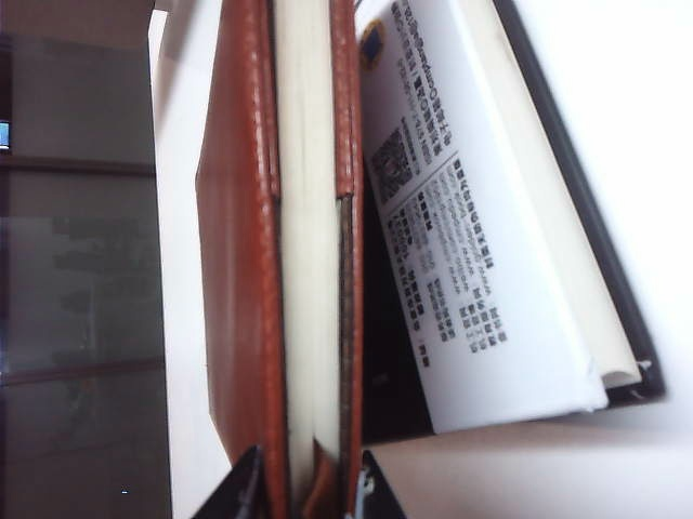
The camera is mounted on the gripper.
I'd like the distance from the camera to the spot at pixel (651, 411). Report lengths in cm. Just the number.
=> 10.5
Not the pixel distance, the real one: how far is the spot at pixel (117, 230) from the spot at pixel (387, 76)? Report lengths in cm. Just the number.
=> 296.6
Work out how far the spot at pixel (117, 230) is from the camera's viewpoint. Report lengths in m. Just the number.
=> 2.793
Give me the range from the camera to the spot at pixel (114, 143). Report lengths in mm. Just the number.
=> 2894
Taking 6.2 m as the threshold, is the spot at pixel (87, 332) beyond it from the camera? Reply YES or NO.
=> NO
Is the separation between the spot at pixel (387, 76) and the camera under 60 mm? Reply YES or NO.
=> NO
